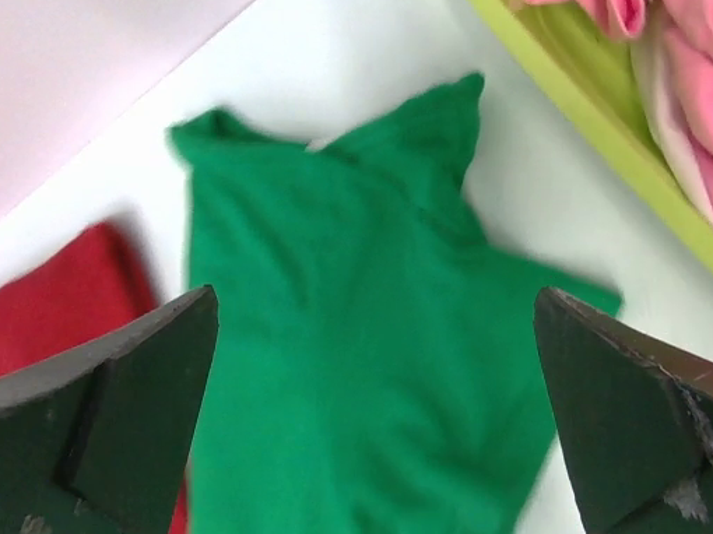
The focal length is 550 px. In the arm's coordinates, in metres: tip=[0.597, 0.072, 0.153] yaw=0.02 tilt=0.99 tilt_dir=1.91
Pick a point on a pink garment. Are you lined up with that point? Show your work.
Pink garment: at (709, 66)
Going straight down, the gripper lands at: (497, 277)
Error right in the image: about 0.089 m
Error up in the image: about 0.076 m
Image right, in the arm's axes = (cos(yaw), sin(yaw)) = (cos(0.02), sin(0.02)) = (1.000, 0.020)
Image up, in the arm's axes = (-sin(yaw), cos(yaw)) = (-0.020, 1.000)
Move = error right * image right + error up * image up = 0.089 * (1.000, 0.020) + 0.076 * (-0.020, 1.000) = (0.087, 0.078) m
New position = tip + move = (0.597, 0.072) + (0.087, 0.078) = (0.684, 0.150) m
Distance to move = sqrt(0.087^2 + 0.078^2) = 0.117 m
Lined up (within 0.02 m)? 0.117 >= 0.02, so no
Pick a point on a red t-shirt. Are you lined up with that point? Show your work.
Red t-shirt: at (52, 304)
Going straight down, the gripper lands at: (497, 277)
Error right in the image: about -0.286 m
Error up in the image: about -0.019 m
Image right, in the arm's axes = (cos(yaw), sin(yaw)) = (cos(0.02), sin(0.02)) = (1.000, 0.020)
Image up, in the arm's axes = (-sin(yaw), cos(yaw)) = (-0.020, 1.000)
Move = error right * image right + error up * image up = -0.286 * (1.000, 0.020) + (-0.019) * (-0.020, 1.000) = (-0.286, -0.025) m
New position = tip + move = (0.597, 0.072) + (-0.286, -0.025) = (0.311, 0.047) m
Distance to move = sqrt((-0.286)^2 + (-0.025)^2) = 0.287 m
Lined up (within 0.02 m)? 0.287 >= 0.02, so no
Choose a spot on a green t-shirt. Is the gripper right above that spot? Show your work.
Green t-shirt: at (346, 318)
Going straight down, the gripper lands at: (497, 277)
Error right in the image: about -0.080 m
Error up in the image: about -0.022 m
Image right, in the arm's axes = (cos(yaw), sin(yaw)) = (cos(0.02), sin(0.02)) = (1.000, 0.020)
Image up, in the arm's axes = (-sin(yaw), cos(yaw)) = (-0.020, 1.000)
Move = error right * image right + error up * image up = -0.080 * (1.000, 0.020) + (-0.022) * (-0.020, 1.000) = (-0.080, -0.024) m
New position = tip + move = (0.597, 0.072) + (-0.080, -0.024) = (0.517, 0.048) m
Distance to move = sqrt((-0.080)^2 + (-0.024)^2) = 0.084 m
Lined up (within 0.02 m)? 0.084 >= 0.02, so no
